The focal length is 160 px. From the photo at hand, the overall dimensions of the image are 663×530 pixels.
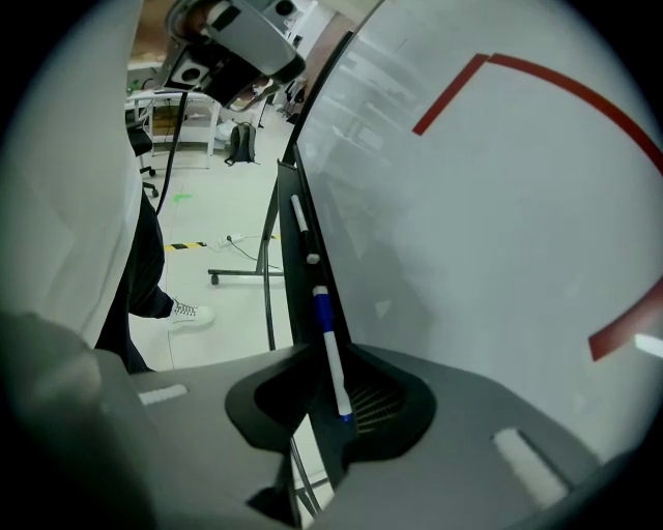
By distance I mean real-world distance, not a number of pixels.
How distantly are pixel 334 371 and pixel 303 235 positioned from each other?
0.140 meters

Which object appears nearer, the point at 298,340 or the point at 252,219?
the point at 298,340

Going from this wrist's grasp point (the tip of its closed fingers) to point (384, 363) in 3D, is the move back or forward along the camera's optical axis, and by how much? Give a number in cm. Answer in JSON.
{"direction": "back", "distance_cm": 3.5}

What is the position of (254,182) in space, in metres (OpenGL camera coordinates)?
(-0.797, 0.832, -1.378)

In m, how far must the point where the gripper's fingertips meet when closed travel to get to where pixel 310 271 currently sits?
0.073

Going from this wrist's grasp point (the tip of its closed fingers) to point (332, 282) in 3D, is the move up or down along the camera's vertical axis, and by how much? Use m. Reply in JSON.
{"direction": "up", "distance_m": 0.035}

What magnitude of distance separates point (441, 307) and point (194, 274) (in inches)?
45.13

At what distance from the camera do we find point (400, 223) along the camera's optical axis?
92 mm

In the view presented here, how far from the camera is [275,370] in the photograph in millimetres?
62

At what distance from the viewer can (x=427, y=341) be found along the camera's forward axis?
72mm

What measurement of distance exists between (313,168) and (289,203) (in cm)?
7.5

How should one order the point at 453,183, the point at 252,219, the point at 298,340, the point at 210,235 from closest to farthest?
1. the point at 453,183
2. the point at 298,340
3. the point at 210,235
4. the point at 252,219

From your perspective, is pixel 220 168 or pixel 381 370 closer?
pixel 381 370

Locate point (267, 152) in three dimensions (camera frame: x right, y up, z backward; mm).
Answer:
(-881, 1516, -1754)

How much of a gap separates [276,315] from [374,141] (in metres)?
1.006

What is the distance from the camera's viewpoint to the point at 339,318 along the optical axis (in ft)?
0.471

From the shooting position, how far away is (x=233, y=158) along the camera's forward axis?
1397 mm

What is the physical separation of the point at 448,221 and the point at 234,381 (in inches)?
4.74

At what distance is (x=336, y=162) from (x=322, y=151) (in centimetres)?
5.8

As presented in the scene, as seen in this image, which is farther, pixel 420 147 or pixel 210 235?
pixel 210 235

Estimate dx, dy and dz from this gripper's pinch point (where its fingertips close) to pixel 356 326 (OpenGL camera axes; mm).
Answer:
(27, 0, -21)

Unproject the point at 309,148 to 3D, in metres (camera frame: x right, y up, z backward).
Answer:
(-0.044, 0.215, -0.248)

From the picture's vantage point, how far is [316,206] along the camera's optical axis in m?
0.201

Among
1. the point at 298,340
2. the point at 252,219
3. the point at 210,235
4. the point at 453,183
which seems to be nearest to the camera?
the point at 453,183

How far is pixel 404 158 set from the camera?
0.288 ft

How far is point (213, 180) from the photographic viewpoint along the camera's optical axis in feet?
3.858

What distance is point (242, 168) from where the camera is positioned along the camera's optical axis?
142.0 centimetres
